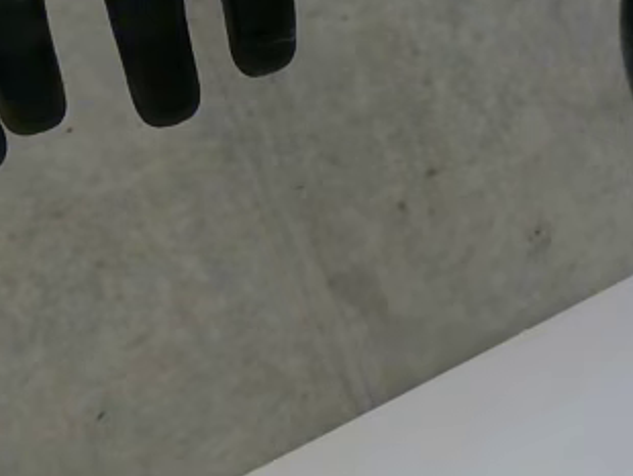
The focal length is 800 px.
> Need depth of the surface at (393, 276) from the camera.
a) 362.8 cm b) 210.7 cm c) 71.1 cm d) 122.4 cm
c)
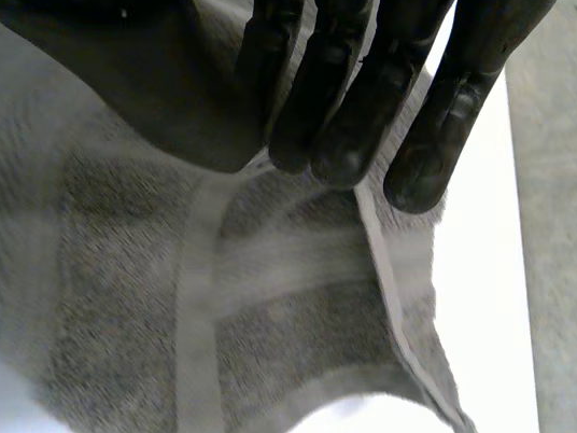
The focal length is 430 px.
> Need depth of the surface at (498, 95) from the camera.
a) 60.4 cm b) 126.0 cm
a)
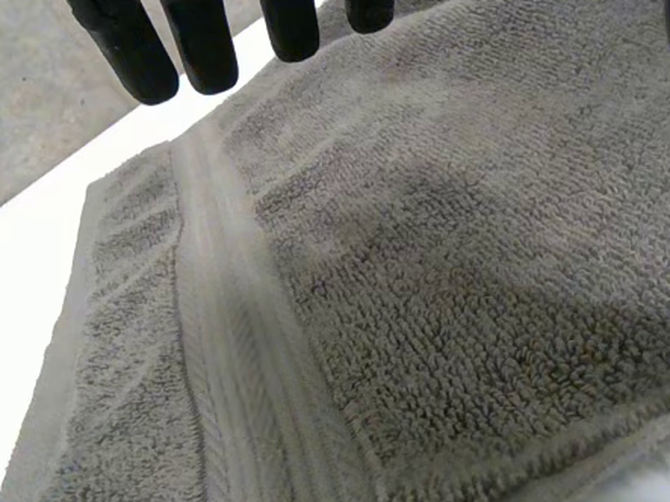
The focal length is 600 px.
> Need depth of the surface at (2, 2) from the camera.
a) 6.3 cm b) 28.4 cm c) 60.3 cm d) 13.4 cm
c)
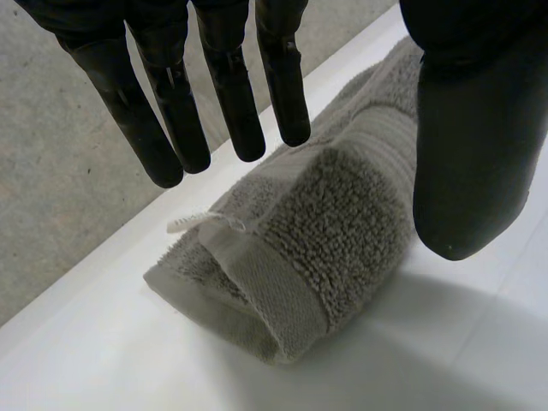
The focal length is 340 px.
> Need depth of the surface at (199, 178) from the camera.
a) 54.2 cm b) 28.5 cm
a)
